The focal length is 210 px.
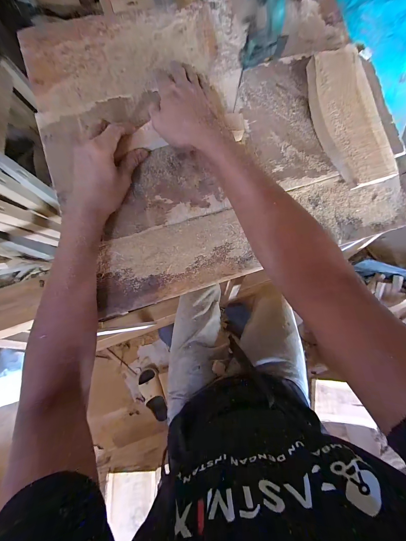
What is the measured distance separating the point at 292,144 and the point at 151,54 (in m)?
0.295

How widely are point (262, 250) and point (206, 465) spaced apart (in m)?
0.267

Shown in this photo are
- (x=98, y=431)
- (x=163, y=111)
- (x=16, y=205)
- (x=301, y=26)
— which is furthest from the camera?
(x=98, y=431)

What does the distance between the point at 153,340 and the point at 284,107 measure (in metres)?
1.075

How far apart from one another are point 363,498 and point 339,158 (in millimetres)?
436

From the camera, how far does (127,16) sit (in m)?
0.372

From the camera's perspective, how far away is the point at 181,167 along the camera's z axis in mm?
360

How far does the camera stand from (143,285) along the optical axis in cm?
34.4

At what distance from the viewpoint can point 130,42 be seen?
1.189ft

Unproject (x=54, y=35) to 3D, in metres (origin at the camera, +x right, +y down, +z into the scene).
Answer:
(-0.264, -0.418, 0.365)

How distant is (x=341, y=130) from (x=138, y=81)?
35.8 centimetres

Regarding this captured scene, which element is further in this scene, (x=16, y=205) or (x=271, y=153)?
(x=16, y=205)

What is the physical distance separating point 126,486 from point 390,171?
1.122 meters

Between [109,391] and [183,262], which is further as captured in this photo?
[109,391]

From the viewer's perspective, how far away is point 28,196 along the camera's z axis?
601 mm

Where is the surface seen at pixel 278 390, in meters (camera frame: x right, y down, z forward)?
(0.176, 0.281, 0.515)

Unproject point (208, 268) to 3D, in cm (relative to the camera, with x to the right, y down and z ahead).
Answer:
(0.9, -0.4, 35.8)

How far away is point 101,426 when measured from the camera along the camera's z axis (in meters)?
1.046

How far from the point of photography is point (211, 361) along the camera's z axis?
1.757 ft

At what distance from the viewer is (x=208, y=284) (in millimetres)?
356

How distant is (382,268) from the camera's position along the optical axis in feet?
3.652

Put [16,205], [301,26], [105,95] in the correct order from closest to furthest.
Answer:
[105,95], [301,26], [16,205]
